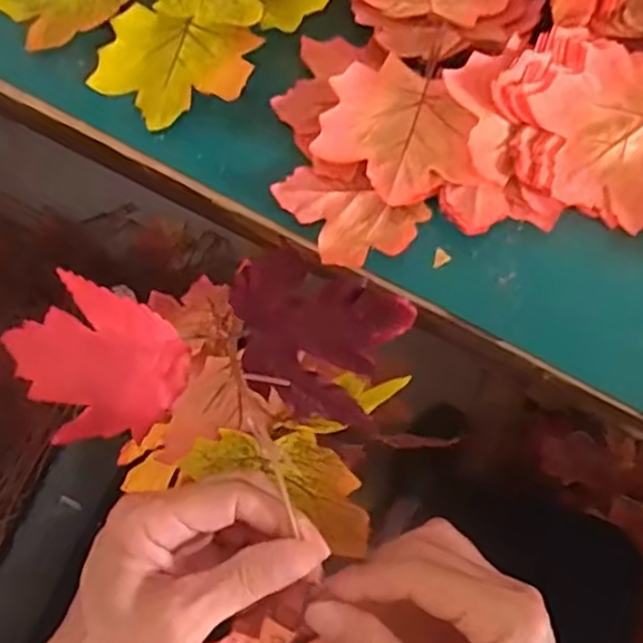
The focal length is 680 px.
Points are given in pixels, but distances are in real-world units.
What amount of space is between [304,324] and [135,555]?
0.12 metres

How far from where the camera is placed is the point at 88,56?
395 mm

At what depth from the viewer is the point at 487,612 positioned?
26.8 cm

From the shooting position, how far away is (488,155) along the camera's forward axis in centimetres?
35.8

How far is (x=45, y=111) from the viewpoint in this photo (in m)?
0.39

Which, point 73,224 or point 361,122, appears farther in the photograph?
point 73,224

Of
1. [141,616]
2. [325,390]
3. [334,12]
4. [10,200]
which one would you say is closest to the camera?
[141,616]

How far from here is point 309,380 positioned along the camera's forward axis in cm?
31.3

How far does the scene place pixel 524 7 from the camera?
0.39 metres

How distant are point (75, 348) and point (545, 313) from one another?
0.797 ft

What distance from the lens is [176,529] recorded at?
28.5cm

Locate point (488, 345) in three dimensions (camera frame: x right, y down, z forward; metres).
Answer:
(0.088, 0.013, 0.361)

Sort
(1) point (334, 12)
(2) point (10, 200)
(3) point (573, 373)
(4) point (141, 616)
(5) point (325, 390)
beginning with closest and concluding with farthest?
(4) point (141, 616)
(5) point (325, 390)
(3) point (573, 373)
(1) point (334, 12)
(2) point (10, 200)

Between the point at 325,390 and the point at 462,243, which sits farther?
the point at 462,243

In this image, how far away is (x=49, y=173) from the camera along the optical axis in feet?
3.57

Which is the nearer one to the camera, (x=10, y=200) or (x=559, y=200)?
(x=559, y=200)

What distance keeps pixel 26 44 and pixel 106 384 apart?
0.674ft

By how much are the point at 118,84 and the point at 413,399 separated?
0.72 m

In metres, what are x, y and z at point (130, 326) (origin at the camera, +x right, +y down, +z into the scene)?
(-0.093, 0.003, 0.331)

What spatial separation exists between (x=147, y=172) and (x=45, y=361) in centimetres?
12.2

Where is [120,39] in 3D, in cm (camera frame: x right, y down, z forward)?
(-11.6, -16.2, 39.7)

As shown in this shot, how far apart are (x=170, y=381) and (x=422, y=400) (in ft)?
2.34

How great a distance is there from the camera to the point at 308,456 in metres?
0.33
